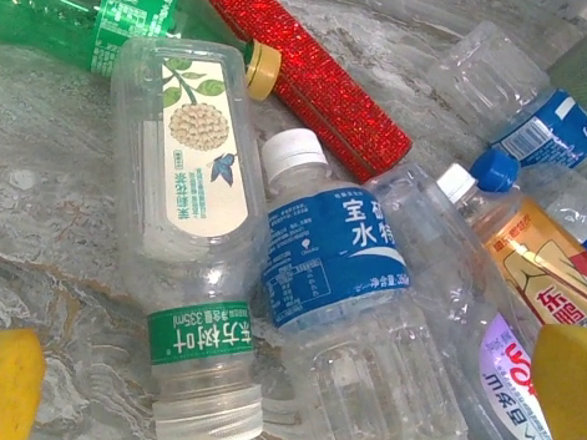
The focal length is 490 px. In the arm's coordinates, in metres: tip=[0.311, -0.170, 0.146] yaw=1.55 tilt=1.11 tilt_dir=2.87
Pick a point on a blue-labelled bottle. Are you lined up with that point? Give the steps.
Blue-labelled bottle: at (362, 358)
Going straight down, the gripper lands at: (150, 424)
Error right in the picture ≈ 0.071 m
Error up in the picture ≈ 0.023 m
Picture right, in the arm's axes = (cos(yaw), sin(yaw)) = (cos(1.55), sin(1.55)) = (0.021, 1.000)
Picture up, in the arm's axes = (-sin(yaw), cos(yaw)) = (-1.000, 0.021)
Move = error right × picture right + error up × picture up = 0.071 × (0.021, 1.000) + 0.023 × (-1.000, 0.021) = (-0.022, 0.071) m
Goal = tip + move = (0.311, -0.170) + (-0.022, 0.071) = (0.289, -0.099) m
Distance to move = √((-0.022)² + 0.071²) = 0.074 m
Lined up (within 0.02 m)? 0.074 ≥ 0.02, so no
